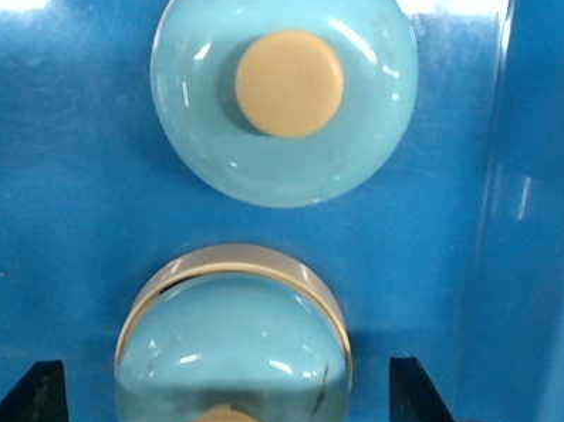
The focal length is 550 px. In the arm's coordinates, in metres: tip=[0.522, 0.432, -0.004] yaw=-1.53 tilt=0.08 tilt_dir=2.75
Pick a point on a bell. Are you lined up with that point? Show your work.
Bell: pixel (232, 357)
Spot straight below the gripper: (227, 368)
Error right in the picture ≈ 0.005 m
Error up in the picture ≈ 0.025 m
Picture right, in the arm's axes = (cos(yaw), sin(yaw)) = (cos(-1.53), sin(-1.53)) = (0.041, -0.999)
Picture up, in the arm's axes = (-sin(yaw), cos(yaw)) = (0.999, 0.041)
Move = error right × picture right + error up × picture up = 0.005 × (0.041, -0.999) + 0.025 × (0.999, 0.041) = (0.025, -0.004) m
New position = tip + move = (0.522, 0.432) + (0.025, -0.004) = (0.547, 0.428) m
Length of the move = √(0.025² + (-0.004)²) = 0.025 m
Lined up (within 0.02 m)? 0.025 ≥ 0.02, so no
